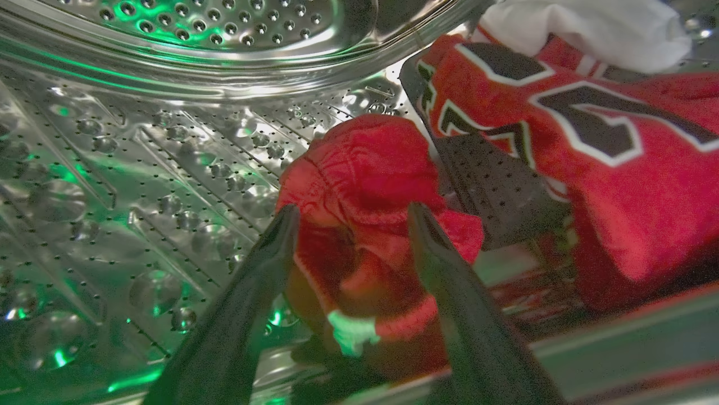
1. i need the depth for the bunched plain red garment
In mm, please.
roughly 131 millimeters
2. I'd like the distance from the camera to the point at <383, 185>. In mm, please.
roughly 132 millimeters
